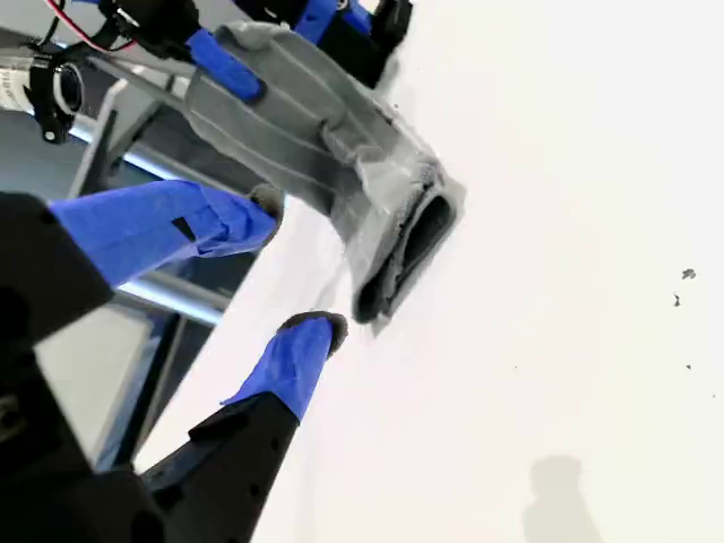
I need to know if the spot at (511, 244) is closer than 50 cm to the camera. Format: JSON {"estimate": true}
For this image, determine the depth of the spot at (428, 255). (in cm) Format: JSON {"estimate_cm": 30.2}
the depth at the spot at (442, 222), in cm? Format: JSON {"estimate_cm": 29.1}
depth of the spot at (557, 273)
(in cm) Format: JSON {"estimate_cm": 20.3}
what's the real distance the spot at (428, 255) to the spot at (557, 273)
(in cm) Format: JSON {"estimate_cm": 10.7}
